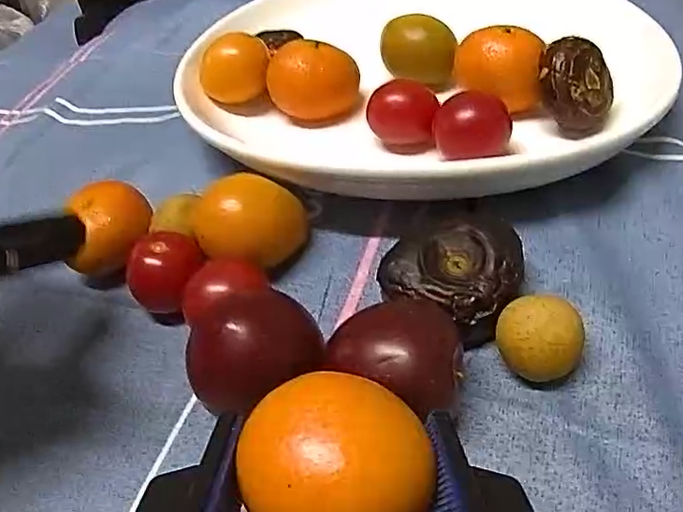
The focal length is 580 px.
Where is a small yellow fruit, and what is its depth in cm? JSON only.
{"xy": [540, 338], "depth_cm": 15.0}
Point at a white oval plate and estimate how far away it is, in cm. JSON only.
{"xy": [632, 19], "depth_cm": 26.4}
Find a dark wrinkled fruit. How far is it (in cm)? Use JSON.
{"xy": [453, 262], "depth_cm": 17.4}
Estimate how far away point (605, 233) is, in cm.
19.5
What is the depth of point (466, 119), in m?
0.210
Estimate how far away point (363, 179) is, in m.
0.192
